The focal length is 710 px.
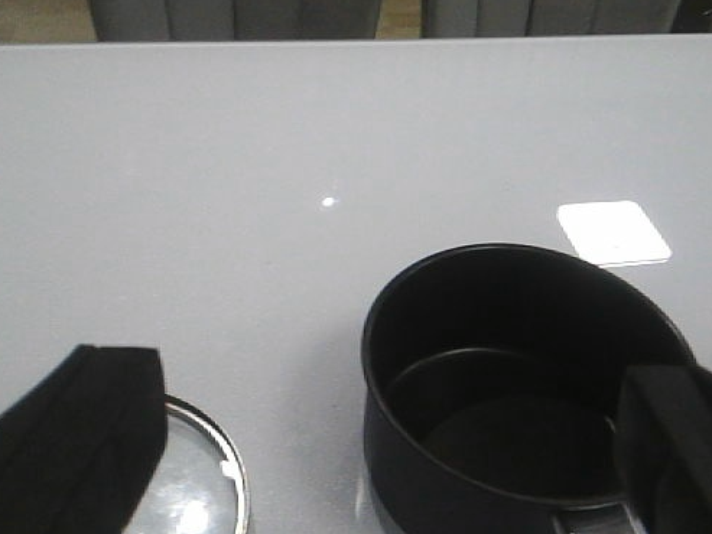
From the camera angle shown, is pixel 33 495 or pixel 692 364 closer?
pixel 33 495

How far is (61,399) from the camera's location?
94 millimetres

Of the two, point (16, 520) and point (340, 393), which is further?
point (340, 393)

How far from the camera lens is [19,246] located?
51.7cm

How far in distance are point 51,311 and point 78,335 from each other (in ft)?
0.101

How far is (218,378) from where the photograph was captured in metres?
0.437

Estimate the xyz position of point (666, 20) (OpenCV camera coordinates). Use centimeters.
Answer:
(51.9, -41.1, 115.0)

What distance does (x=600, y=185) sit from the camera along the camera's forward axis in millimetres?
607

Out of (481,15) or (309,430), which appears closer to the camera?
(309,430)

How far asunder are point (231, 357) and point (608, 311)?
0.228 metres

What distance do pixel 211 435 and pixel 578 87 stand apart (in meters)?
0.539

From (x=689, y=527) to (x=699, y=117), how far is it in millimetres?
718

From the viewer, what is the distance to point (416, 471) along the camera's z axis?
1.053 ft

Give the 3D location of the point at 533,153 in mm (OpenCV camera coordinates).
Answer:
(163, -104, 640)

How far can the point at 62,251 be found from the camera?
51.6 cm

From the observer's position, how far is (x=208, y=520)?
1.224ft

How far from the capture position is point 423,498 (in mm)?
330

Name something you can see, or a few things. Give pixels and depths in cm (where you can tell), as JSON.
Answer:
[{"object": "pot", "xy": [511, 403], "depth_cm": 42.2}, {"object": "glass lid", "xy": [188, 526]}]
